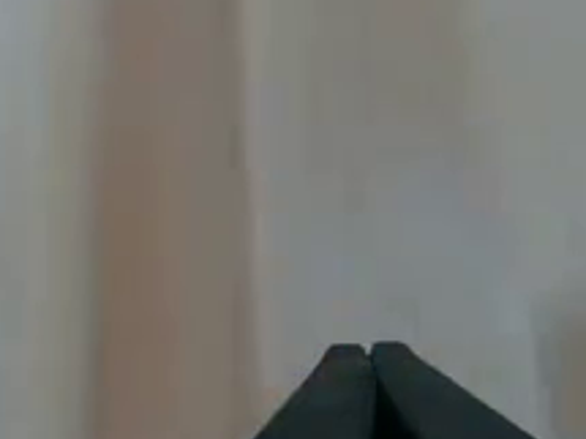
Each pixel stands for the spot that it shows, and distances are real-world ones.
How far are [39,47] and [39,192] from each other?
3.5 centimetres

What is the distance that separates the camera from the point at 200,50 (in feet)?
0.579

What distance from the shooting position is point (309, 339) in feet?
0.481

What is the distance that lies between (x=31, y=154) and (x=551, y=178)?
0.099 m

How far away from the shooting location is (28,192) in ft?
0.563

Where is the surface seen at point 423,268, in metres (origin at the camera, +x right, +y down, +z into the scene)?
(0.022, 0.008, 0.147)

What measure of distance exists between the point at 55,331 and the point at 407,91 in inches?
3.03

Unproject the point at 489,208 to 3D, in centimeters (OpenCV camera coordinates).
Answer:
(3.3, -0.2, 14.9)

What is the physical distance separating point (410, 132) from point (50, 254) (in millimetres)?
70

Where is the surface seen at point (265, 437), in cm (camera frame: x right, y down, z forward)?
(-0.2, 1.9, 7.7)

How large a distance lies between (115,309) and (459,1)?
86mm

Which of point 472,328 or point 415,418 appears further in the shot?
point 472,328

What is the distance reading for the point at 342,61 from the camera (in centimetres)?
16.8

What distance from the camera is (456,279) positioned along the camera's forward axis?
0.145 m

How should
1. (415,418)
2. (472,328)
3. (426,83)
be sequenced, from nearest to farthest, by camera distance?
(415,418) < (472,328) < (426,83)

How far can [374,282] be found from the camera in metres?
0.148

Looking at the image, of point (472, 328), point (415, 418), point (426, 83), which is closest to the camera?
point (415, 418)

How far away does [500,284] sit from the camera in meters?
0.143

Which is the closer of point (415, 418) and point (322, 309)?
point (415, 418)

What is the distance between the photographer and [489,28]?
16.4cm

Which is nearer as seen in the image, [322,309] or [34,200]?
[322,309]

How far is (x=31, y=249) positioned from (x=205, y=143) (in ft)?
0.126

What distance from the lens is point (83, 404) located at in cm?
15.1
